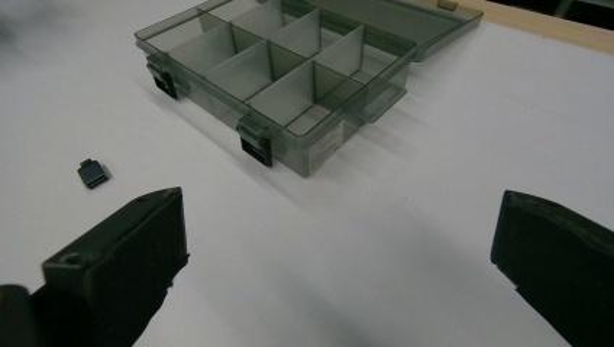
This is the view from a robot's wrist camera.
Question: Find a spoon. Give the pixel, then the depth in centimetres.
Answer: no spoon in view

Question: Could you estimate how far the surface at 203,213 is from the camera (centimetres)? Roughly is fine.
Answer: 20

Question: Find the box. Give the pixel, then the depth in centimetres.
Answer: 238,77, 25cm

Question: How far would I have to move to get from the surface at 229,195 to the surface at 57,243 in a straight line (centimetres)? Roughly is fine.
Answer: 11

